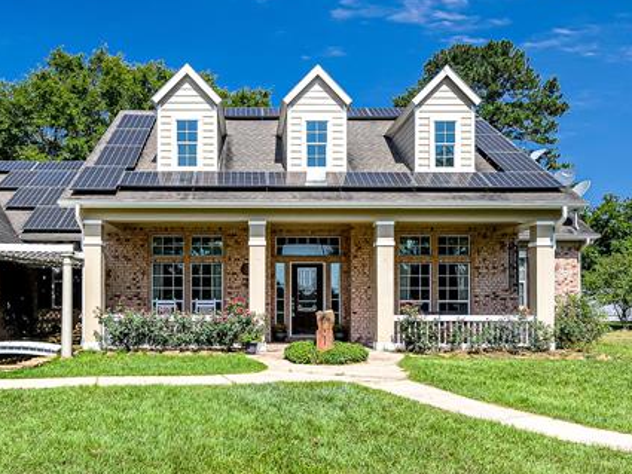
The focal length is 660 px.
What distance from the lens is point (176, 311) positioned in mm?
18175

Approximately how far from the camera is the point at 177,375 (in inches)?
470

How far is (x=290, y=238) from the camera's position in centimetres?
1928

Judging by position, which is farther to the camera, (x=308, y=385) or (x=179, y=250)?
(x=179, y=250)

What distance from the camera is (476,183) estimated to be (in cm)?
1810

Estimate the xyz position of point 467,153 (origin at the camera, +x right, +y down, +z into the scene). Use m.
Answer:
(4.06, -2.20, 18.92)

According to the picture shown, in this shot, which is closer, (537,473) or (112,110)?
(537,473)

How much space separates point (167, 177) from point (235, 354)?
5.17 meters

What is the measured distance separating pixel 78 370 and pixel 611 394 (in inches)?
371

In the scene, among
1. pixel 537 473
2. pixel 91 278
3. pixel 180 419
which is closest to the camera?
pixel 537 473

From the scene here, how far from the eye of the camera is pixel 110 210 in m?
15.8

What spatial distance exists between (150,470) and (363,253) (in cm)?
1401

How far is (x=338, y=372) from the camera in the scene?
12.8 m

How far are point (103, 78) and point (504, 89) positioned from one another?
26.0 m

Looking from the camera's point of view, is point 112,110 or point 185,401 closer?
point 185,401

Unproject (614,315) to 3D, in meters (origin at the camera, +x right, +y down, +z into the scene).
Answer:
(19.07, 5.31, 44.42)

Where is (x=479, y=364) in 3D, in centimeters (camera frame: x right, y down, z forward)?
(333, 270, 1384)

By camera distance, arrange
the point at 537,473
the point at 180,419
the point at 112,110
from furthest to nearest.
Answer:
the point at 112,110
the point at 180,419
the point at 537,473

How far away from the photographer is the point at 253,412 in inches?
333

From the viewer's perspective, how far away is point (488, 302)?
19.3 meters

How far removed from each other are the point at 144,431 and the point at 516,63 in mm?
43466

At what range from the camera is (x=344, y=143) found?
18.5 meters

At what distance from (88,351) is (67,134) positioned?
26.8 m
